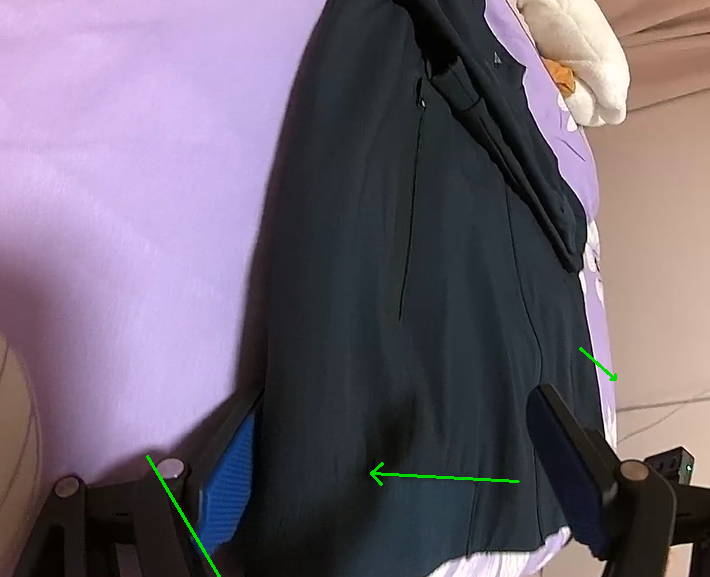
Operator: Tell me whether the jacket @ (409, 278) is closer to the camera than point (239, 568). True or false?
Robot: false
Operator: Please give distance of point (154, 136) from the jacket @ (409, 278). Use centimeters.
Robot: 11.7
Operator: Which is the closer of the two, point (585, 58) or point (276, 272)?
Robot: point (276, 272)
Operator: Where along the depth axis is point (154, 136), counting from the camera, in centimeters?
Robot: 10.2
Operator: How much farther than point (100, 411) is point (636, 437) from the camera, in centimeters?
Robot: 83.1
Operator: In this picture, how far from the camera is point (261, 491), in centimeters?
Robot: 9.2
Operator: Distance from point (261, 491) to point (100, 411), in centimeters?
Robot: 4.6
